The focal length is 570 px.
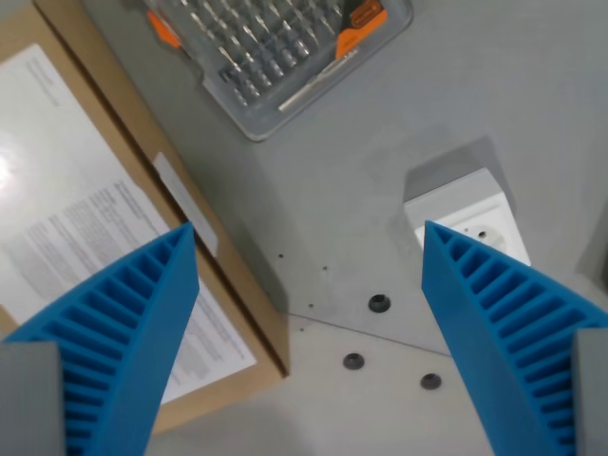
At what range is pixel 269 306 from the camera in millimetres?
453

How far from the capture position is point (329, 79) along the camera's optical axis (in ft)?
1.20

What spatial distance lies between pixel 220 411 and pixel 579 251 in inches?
12.95

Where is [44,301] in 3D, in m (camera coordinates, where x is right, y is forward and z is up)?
(-0.178, 0.393, -0.046)

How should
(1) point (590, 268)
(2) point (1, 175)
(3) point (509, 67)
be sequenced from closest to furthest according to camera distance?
(2) point (1, 175) < (3) point (509, 67) < (1) point (590, 268)

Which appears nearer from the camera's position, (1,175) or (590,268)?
(1,175)

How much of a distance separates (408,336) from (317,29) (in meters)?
0.26

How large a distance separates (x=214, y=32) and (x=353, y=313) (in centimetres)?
24.0

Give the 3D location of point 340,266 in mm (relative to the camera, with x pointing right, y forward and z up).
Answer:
(26, 448, -25)

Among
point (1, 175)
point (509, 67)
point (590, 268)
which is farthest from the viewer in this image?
point (590, 268)

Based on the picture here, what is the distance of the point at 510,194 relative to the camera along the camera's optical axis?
1.383ft

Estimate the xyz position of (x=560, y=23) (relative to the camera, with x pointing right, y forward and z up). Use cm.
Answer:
(16.1, 36.8, 13.4)

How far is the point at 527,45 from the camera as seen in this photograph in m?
0.37

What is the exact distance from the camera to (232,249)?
42.8 cm

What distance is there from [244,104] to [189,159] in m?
0.06

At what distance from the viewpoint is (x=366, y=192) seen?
0.42 m

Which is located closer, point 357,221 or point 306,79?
point 306,79

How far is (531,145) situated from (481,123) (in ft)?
0.13

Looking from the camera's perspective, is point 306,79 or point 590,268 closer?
point 306,79

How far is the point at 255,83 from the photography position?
1.207ft

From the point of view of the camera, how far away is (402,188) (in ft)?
1.37

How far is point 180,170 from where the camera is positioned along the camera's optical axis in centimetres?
39.8

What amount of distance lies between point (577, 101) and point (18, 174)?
0.36 m
